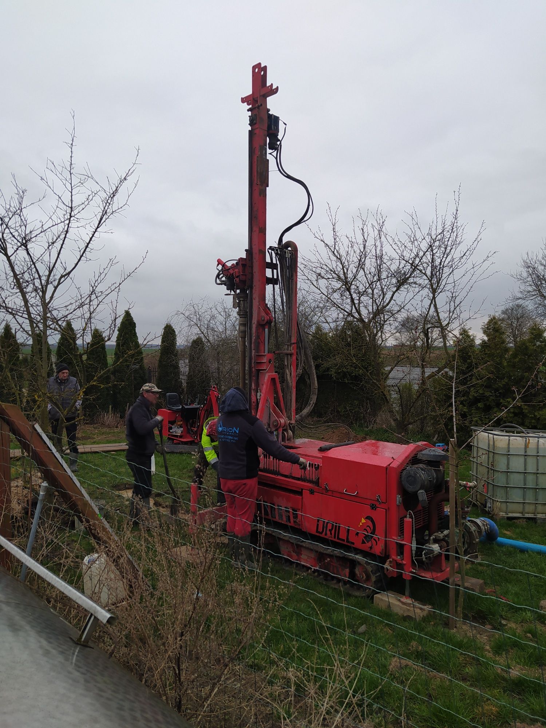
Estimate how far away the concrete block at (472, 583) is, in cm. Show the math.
Opposite edges: (455, 579), (485, 587)
True span ~ 28.2 cm
Apparent span = sqrt((485 - 455)**2 + (587 - 579)**2) = 31 px
Focal length ~ 500 px
Distance from the camera = focal length * true span / apparent span = 500 * 28.2 / 31 = 454.8 cm
